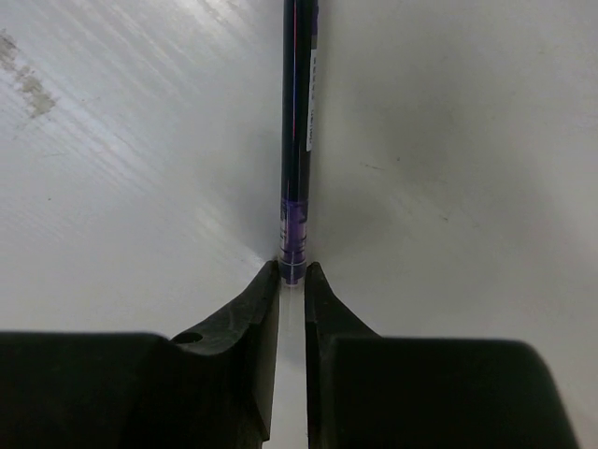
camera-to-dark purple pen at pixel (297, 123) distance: 117 mm
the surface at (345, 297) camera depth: 159 mm
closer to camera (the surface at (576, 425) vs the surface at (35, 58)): the surface at (35, 58)
